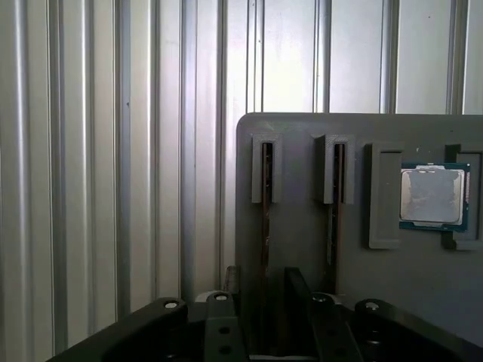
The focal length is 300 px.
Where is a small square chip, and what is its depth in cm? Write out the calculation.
Position in the image: (435, 188)
Edge pixels: (433, 229), (435, 164)
Apparent size = √((435 − 433)² + (229 − 164)²) = 65 px
Actual size ≈ 3.6 cm
Distance from the camera = focal length × actual size / apparent size = 300 × 3.6 / 65 = 16.6 cm
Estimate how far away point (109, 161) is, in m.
0.176
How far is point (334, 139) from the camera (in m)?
0.149
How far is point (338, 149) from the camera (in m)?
0.149
